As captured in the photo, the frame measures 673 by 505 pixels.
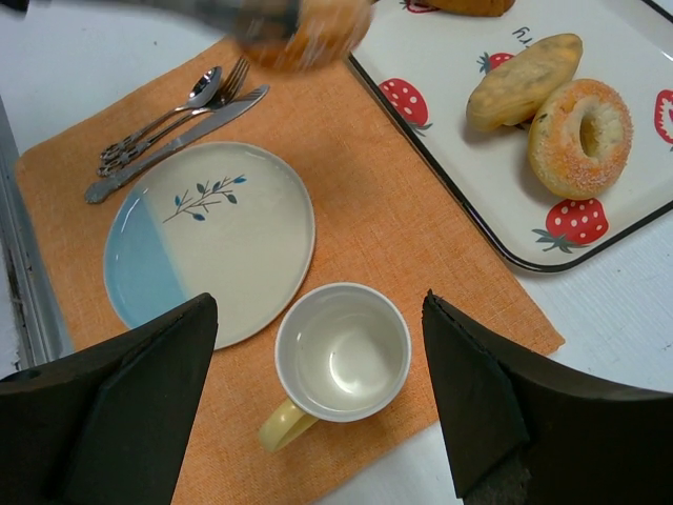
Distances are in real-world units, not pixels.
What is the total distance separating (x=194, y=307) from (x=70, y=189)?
1.343ft

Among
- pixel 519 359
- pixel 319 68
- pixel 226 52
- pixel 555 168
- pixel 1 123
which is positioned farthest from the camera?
pixel 1 123

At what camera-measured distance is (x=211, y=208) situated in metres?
0.398

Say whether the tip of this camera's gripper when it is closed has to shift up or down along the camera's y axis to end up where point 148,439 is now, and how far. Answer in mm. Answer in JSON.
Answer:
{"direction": "down", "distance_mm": 24}

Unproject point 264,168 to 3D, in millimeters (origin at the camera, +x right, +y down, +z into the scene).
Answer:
(-71, -88, 402)

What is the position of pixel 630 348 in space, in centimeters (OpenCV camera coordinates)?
(22.3, 6.8, 30.9)

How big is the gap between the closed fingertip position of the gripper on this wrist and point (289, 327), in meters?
0.111

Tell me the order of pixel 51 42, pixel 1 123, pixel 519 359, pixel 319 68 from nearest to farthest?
pixel 519 359
pixel 319 68
pixel 1 123
pixel 51 42

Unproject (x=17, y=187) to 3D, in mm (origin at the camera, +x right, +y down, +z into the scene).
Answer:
(-364, -81, 463)

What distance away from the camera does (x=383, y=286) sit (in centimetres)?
35.0

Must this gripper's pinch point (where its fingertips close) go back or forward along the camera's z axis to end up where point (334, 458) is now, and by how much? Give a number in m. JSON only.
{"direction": "forward", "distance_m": 0.159}

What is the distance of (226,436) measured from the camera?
1.083ft

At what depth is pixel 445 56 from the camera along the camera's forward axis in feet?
1.389

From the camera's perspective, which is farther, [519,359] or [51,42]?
[51,42]

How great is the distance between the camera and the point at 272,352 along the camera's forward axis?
1.138ft

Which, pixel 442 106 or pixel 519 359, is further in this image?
pixel 442 106

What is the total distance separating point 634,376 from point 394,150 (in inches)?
10.40

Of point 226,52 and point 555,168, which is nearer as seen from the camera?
point 555,168

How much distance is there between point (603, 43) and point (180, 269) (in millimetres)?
461

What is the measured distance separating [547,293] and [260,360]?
9.54 inches

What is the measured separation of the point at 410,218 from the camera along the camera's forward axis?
0.360m

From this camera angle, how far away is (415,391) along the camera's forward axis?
12.35 inches

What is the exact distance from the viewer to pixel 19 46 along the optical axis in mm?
552

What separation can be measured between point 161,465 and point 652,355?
0.348 metres

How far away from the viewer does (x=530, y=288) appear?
1.097ft

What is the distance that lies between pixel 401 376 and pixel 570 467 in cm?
17.7

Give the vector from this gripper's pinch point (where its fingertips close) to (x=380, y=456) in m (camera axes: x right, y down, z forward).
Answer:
(0.038, 0.130, 0.155)
